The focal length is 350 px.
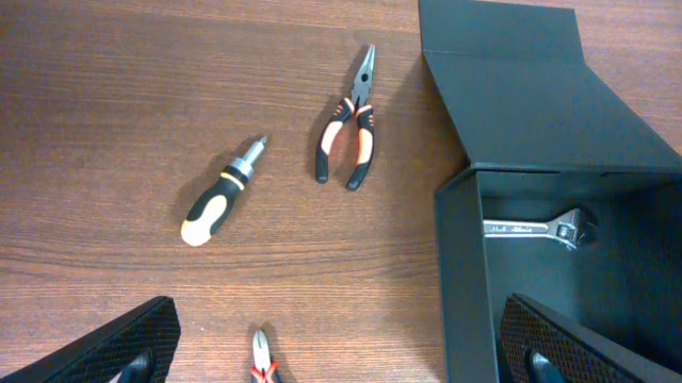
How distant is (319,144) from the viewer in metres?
0.33

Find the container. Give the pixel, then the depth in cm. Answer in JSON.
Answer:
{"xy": [554, 117], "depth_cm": 32.9}

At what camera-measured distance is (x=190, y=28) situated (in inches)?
14.39

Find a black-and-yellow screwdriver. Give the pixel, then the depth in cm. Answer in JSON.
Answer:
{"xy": [222, 192], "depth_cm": 29.8}

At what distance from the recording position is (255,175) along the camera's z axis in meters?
0.33

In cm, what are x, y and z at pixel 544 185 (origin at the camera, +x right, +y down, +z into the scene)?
(18.7, -0.6, 31.7)

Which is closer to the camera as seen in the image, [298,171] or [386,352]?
[386,352]

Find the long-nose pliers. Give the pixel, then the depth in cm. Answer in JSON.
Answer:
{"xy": [366, 135], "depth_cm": 33.7}

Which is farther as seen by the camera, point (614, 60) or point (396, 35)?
point (614, 60)

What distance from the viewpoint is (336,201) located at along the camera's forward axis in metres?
0.34

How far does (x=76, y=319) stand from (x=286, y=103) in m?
0.27

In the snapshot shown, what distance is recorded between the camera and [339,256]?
1.062 feet

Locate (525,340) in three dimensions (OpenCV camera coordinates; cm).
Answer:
(4.5, 3.7, 8.4)

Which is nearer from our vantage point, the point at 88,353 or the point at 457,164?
the point at 88,353

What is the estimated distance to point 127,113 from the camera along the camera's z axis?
1.097ft

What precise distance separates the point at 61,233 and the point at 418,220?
0.33m

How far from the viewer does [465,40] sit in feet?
1.31

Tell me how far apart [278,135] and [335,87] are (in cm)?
8.1

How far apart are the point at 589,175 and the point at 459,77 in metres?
0.15

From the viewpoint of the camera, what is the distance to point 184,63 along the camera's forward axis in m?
0.35
